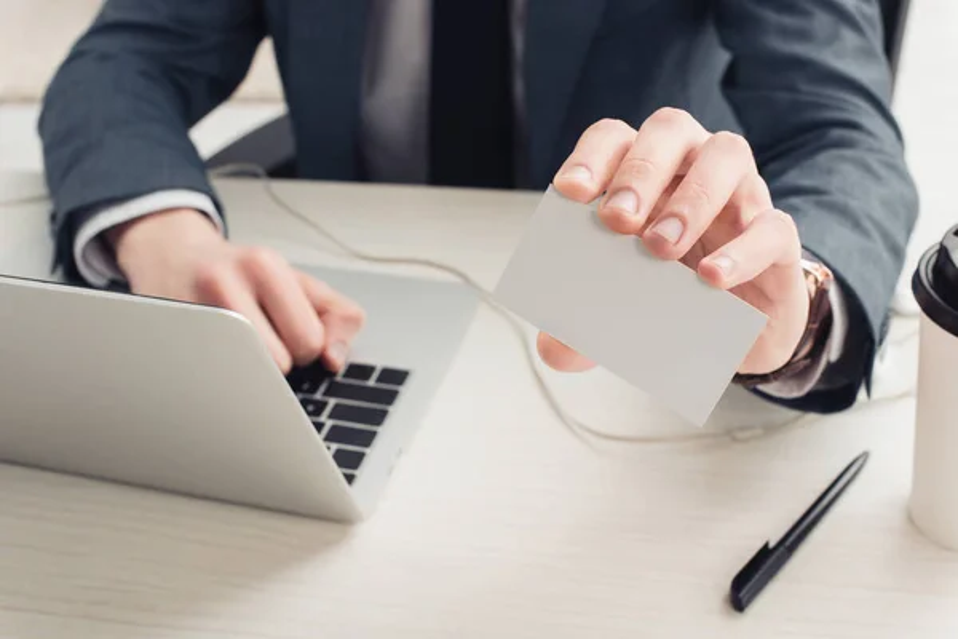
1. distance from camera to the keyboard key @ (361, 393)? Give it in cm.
82 cm
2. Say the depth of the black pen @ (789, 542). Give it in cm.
72 cm
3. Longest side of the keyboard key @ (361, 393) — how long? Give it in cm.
4 cm
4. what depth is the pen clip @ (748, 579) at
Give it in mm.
701 mm
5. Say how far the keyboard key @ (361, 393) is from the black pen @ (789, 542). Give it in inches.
10 in
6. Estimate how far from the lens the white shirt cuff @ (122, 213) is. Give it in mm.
922 mm
